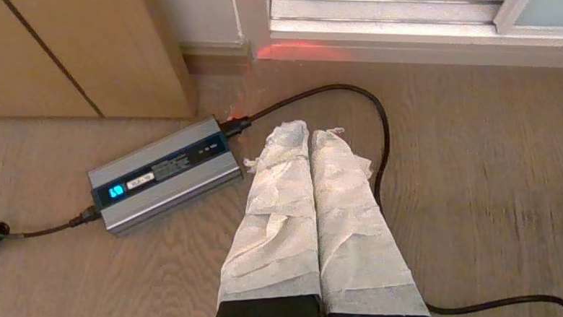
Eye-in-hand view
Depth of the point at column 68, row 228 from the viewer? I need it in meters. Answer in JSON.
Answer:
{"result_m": 0.765}
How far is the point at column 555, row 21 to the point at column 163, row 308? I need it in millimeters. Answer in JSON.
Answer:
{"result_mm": 774}
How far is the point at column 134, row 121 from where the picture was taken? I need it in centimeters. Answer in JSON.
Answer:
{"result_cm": 83.2}
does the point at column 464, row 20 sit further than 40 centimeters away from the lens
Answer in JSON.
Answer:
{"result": true}
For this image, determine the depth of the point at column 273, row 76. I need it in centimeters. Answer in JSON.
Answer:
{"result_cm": 86.3}
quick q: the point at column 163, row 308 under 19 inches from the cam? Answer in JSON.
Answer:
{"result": false}
